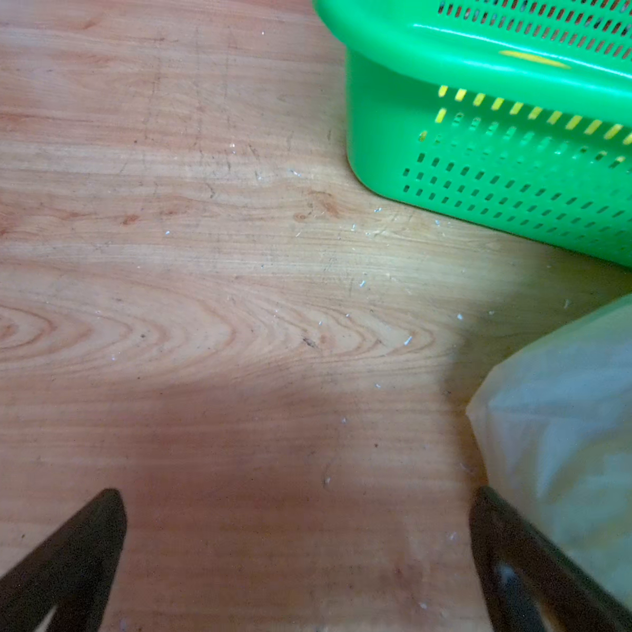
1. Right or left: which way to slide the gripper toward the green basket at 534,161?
For the green basket at 534,161, it's right.
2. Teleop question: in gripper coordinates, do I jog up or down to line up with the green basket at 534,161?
The gripper should go up.
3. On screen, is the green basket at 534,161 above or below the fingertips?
In the image, the green basket at 534,161 is above the fingertips.
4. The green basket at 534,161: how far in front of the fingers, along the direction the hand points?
The green basket at 534,161 is 10.7 cm ahead.
